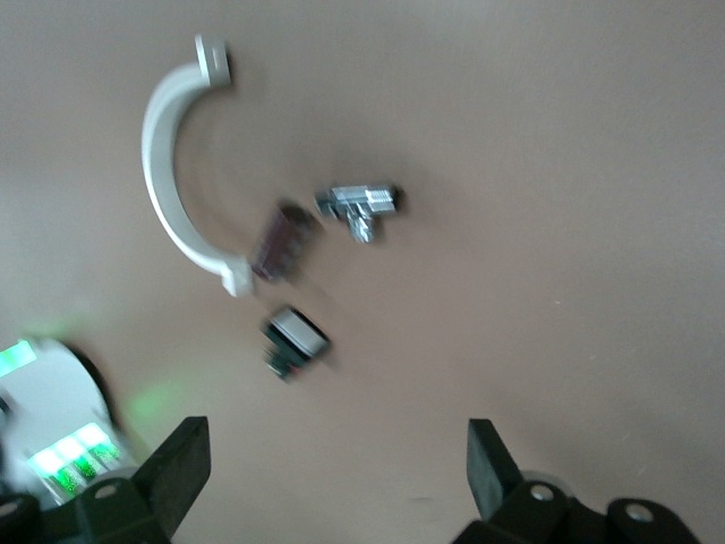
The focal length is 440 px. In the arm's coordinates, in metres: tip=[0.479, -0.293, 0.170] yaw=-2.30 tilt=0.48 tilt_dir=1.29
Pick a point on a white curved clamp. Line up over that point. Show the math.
White curved clamp: at (171, 183)
Spot straight below the gripper: (454, 300)
Error right in the image ≈ -0.265 m
Error up in the image ≈ 0.078 m
Image right, in the arm's axes = (cos(yaw), sin(yaw)) = (cos(-2.30), sin(-2.30)) = (-0.666, -0.746)
Image up, in the arm's axes = (-sin(yaw), cos(yaw)) = (0.746, -0.666)
Move = error right · image right + error up · image up = -0.265 · (-0.666, -0.746) + 0.078 · (0.746, -0.666) = (0.235, 0.146) m
Goal = tip + move = (0.479, -0.293) + (0.235, 0.146) = (0.714, -0.147) m
Length of the move = √(0.235² + 0.146²) = 0.277 m
Lined up before moving (within 0.02 m)? 0.277 ≥ 0.02, so no
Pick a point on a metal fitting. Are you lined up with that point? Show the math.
Metal fitting: at (359, 204)
Spot straight below the gripper: (454, 300)
Error right in the image ≈ -0.064 m
Error up in the image ≈ 0.069 m
Image right, in the arm's axes = (cos(yaw), sin(yaw)) = (cos(-2.30), sin(-2.30)) = (-0.666, -0.746)
Image up, in the arm's axes = (-sin(yaw), cos(yaw)) = (0.746, -0.666)
Move = error right · image right + error up · image up = -0.064 · (-0.666, -0.746) + 0.069 · (0.746, -0.666) = (0.094, 0.002) m
Goal = tip + move = (0.479, -0.293) + (0.094, 0.002) = (0.573, -0.291) m
Length of the move = √(0.094² + 0.002²) = 0.094 m
Lined up (within 0.02 m)? 0.094 ≥ 0.02, so no
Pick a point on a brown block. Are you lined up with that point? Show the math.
Brown block: at (282, 240)
Spot straight below the gripper: (454, 300)
Error right in the image ≈ -0.130 m
Error up in the image ≈ 0.038 m
Image right, in the arm's axes = (cos(yaw), sin(yaw)) = (cos(-2.30), sin(-2.30)) = (-0.666, -0.746)
Image up, in the arm's axes = (-sin(yaw), cos(yaw)) = (0.746, -0.666)
Move = error right · image right + error up · image up = -0.130 · (-0.666, -0.746) + 0.038 · (0.746, -0.666) = (0.115, 0.072) m
Goal = tip + move = (0.479, -0.293) + (0.115, 0.072) = (0.594, -0.221) m
Length of the move = √(0.115² + 0.072²) = 0.136 m
Lined up (within 0.02 m)? 0.136 ≥ 0.02, so no
